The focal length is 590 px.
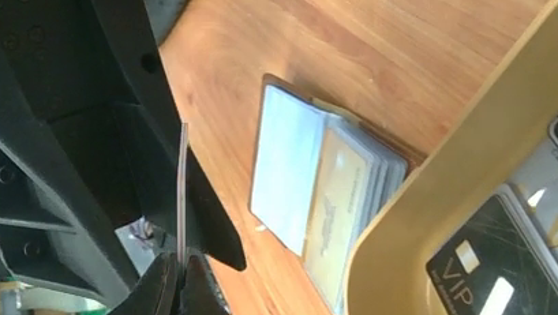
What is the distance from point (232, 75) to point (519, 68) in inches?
13.06

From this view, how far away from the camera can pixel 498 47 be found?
0.796ft

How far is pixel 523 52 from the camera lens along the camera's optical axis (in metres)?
0.178

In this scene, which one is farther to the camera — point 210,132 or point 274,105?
point 210,132

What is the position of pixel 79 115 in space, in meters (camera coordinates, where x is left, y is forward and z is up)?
(0.073, 0.209, 0.016)

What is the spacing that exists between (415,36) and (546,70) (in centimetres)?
10.5

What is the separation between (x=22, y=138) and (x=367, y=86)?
19.6cm

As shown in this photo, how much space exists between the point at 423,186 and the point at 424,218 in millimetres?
25

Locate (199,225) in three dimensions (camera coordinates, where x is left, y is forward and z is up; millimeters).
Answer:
(25, 178, -21)

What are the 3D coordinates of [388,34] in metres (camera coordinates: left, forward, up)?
(-0.053, 0.305, 0.061)

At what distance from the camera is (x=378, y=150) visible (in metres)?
0.290

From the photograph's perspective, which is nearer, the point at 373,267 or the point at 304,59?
the point at 373,267

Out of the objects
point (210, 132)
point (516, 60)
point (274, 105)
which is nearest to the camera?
point (516, 60)

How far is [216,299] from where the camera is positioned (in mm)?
108

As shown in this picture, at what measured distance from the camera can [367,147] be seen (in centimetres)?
29.4

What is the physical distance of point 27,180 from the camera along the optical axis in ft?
0.661

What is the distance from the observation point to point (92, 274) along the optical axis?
0.594 feet

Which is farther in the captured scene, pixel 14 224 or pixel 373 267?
pixel 373 267

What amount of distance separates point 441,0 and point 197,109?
1.138ft

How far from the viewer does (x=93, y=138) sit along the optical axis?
0.696 ft

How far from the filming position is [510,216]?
0.223 m

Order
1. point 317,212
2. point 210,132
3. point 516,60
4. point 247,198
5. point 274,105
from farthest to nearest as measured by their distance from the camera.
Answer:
point 210,132, point 247,198, point 274,105, point 317,212, point 516,60

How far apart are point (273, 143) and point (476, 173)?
177 millimetres
